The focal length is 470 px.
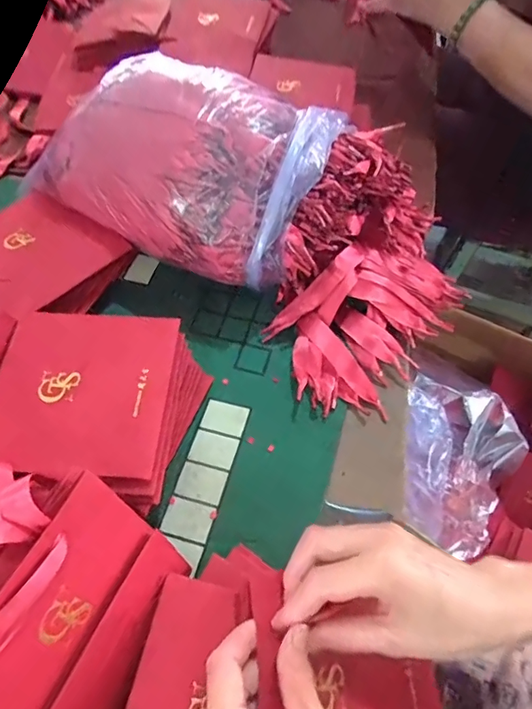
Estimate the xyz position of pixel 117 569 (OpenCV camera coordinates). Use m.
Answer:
(-0.095, 0.138, 0.304)

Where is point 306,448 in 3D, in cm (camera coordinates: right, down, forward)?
(3.6, 8.3, 41.7)

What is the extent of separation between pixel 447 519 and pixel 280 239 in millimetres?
531

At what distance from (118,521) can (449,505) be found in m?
0.598

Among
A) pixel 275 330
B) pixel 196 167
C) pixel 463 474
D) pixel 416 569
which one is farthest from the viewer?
pixel 463 474

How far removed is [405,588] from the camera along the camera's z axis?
0.890 ft

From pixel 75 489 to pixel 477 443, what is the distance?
0.674 metres

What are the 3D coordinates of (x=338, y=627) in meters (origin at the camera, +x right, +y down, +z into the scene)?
(0.044, 0.165, 0.285)

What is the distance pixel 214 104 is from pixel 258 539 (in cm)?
38.2

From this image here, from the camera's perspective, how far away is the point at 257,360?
46.2 centimetres

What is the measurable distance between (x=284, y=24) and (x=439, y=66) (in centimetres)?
51.2

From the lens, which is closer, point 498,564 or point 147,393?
point 498,564

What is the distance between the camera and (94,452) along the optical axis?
1.131 ft

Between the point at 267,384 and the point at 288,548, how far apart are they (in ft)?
0.476

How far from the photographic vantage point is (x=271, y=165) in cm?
41.8

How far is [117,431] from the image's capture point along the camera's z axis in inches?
13.97

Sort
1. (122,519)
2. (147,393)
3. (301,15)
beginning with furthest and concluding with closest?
(301,15), (147,393), (122,519)

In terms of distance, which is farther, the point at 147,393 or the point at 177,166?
the point at 177,166

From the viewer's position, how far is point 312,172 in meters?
0.421

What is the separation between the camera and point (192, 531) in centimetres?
38.3

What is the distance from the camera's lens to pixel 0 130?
2.199 ft

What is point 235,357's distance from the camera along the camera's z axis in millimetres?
461
